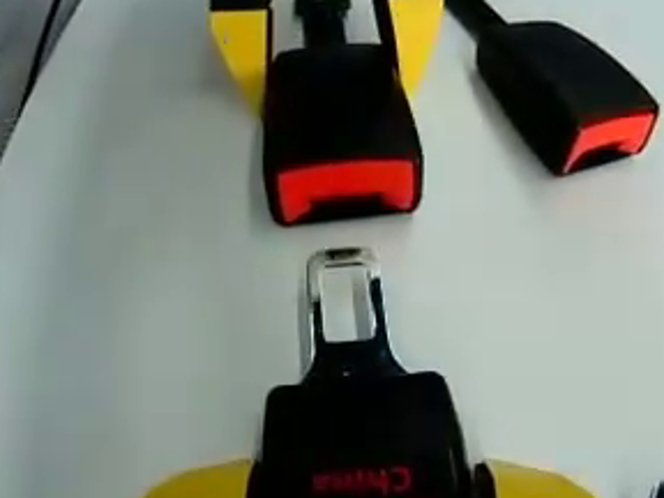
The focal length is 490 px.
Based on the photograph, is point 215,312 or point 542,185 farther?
point 542,185

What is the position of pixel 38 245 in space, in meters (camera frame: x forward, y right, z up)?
(0.170, -0.118, 0.002)

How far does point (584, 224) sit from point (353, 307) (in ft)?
0.312

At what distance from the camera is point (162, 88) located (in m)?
0.214

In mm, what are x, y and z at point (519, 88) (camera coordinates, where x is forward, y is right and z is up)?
(179, 75, 65)

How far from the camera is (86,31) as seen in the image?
0.825ft

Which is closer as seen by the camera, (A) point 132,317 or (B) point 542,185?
(A) point 132,317

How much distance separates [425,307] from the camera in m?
0.152

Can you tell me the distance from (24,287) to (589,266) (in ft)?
0.689

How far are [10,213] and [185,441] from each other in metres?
0.131

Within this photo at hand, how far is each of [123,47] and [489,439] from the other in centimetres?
25.7

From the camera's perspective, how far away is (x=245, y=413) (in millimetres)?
136

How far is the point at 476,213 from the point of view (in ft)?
0.559

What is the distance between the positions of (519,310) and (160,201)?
135 millimetres

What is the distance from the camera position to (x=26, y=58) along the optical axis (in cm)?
24.1

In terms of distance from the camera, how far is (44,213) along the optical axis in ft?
0.586

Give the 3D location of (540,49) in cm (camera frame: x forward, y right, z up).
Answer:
(17.8, 8.6, 8.4)

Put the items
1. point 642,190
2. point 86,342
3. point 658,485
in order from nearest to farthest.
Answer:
point 658,485 → point 86,342 → point 642,190

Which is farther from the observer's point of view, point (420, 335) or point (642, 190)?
point (642, 190)

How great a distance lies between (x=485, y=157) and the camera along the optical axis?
0.185 meters

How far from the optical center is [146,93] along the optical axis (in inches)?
8.42

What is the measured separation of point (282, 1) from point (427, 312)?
196 mm

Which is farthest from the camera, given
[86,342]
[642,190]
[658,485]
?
[642,190]
